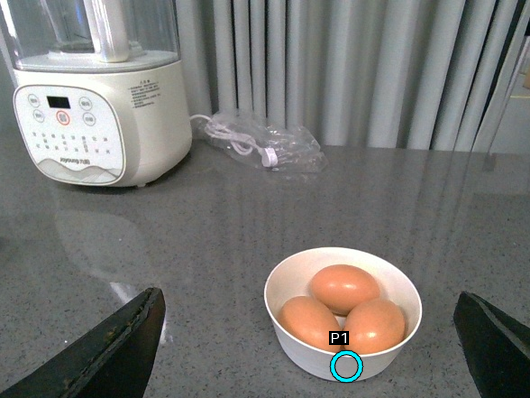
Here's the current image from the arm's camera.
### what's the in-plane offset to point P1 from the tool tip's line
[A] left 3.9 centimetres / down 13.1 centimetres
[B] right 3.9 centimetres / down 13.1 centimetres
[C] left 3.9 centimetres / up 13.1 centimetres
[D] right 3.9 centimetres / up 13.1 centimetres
B

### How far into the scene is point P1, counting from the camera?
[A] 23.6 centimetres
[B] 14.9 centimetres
A

